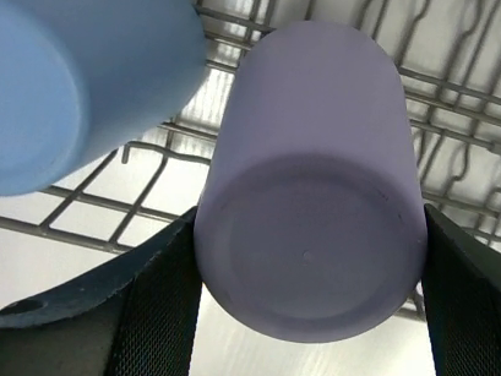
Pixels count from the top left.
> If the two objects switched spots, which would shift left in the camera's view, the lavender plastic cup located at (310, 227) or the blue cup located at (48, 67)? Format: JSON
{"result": "the lavender plastic cup"}
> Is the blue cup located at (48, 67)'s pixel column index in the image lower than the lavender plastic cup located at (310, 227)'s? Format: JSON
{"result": "yes"}
